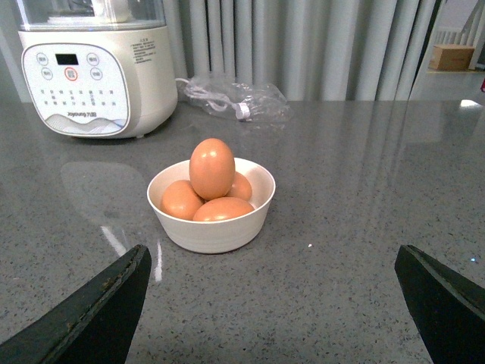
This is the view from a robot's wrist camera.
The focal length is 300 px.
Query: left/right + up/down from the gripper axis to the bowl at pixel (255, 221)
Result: Right by 0.2 cm, down by 8.5 cm.
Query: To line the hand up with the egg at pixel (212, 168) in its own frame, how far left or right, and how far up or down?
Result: Left by 3.5 cm, down by 4.8 cm.
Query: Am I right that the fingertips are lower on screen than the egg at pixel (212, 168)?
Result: Yes.
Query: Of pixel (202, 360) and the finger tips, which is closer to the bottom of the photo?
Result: Pixel (202, 360).
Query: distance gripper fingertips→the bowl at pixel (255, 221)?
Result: 15.7 cm.
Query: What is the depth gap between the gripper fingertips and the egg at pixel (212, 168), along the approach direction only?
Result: 15.7 cm.
